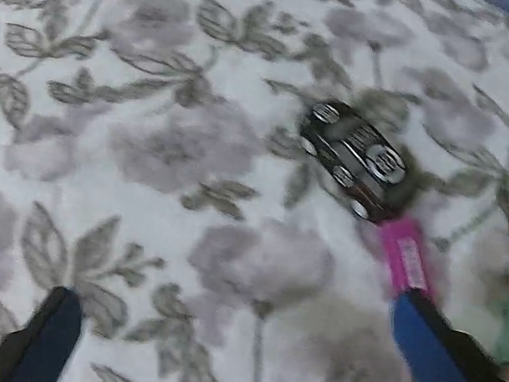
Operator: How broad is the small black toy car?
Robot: 35 mm
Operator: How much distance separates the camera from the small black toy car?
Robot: 180 mm
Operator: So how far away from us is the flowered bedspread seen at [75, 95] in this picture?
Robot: 228 mm
